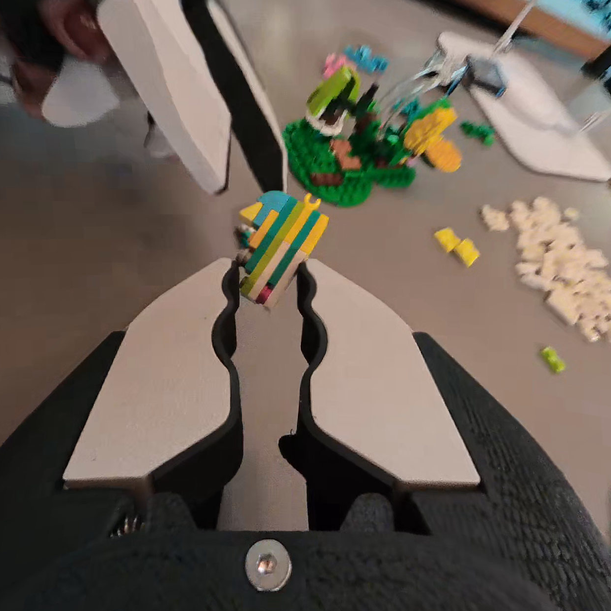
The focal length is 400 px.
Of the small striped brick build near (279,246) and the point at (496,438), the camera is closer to the point at (496,438).
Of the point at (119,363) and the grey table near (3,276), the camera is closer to the point at (119,363).
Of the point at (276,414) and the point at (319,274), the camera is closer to the point at (319,274).
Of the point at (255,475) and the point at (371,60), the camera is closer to the point at (255,475).
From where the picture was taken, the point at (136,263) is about 18.6 cm away.
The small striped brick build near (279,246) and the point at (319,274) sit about 3.0 cm from each other.
